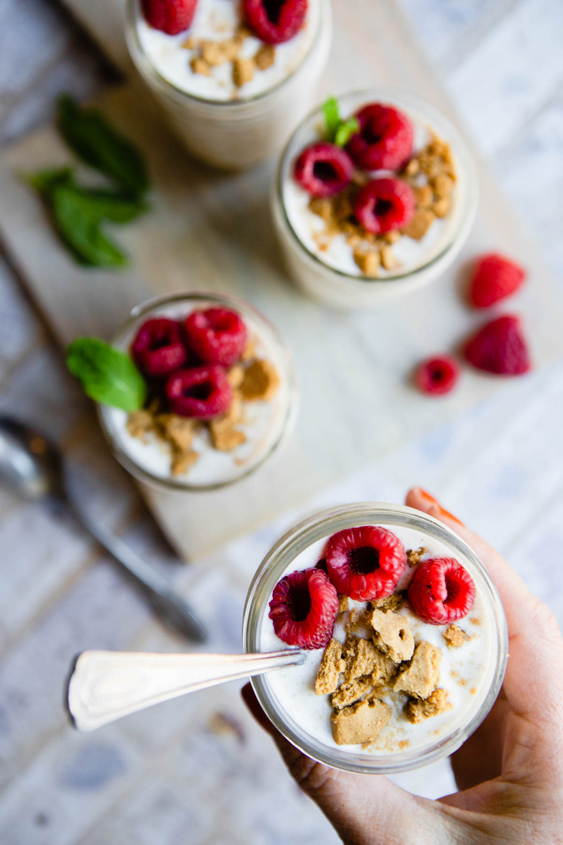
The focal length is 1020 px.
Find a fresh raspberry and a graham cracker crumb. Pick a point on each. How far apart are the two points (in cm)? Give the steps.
Fresh raspberry: at (365, 562), depth ≈ 28.7 cm
Graham cracker crumb: at (329, 668), depth ≈ 28.2 cm
Offset in the image plane ≈ 3.1 cm
Depth offset = 28.7 − 28.2 = 0.5 cm
Total distance = √(offset in the image plane² + depth offset²) = √(3.1² + 0.5²) = 3.1 cm
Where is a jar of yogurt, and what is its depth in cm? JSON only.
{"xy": [380, 637], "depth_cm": 28.0}
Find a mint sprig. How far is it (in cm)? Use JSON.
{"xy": [84, 215], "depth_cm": 39.2}
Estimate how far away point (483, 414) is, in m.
0.413
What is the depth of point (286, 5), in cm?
33.8
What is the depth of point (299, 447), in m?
0.396
